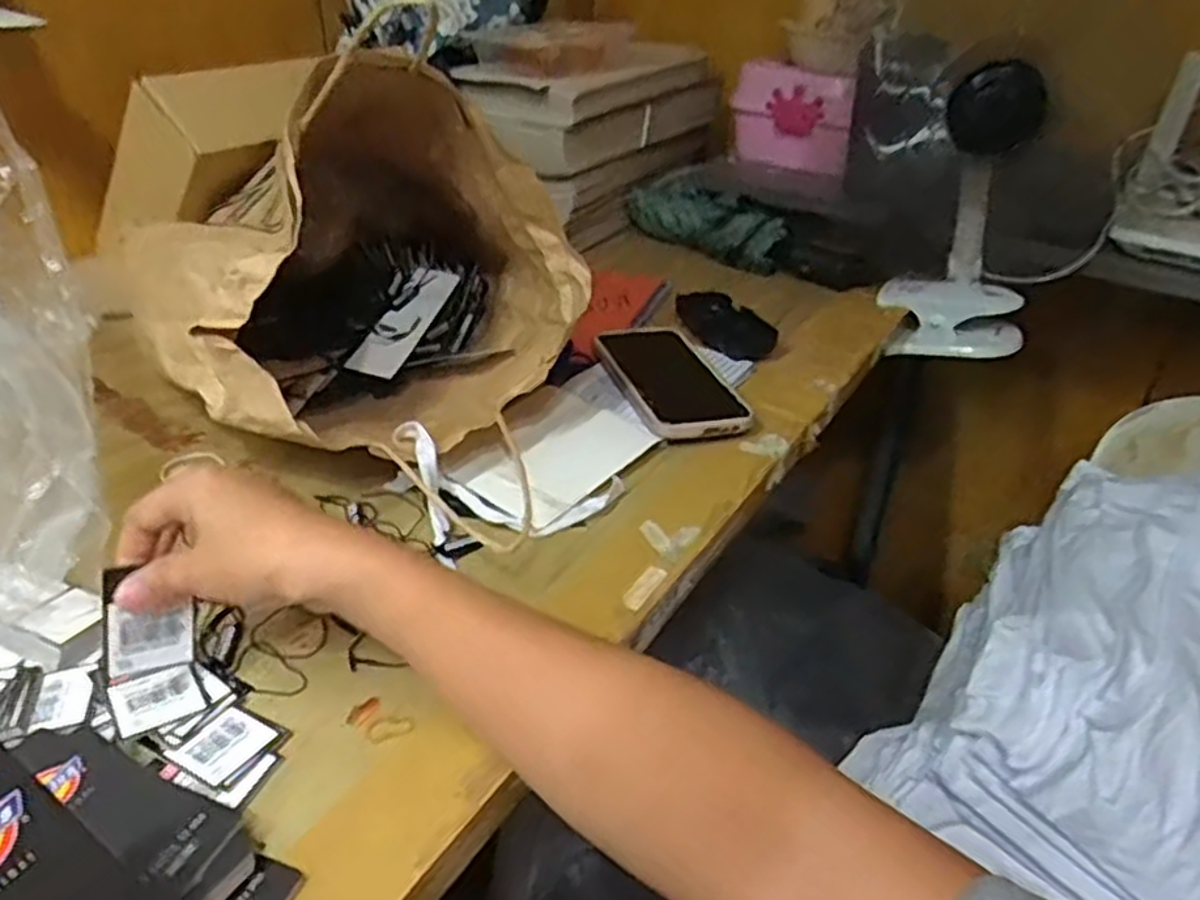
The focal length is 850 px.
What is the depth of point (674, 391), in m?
0.650
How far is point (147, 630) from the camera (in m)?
0.371
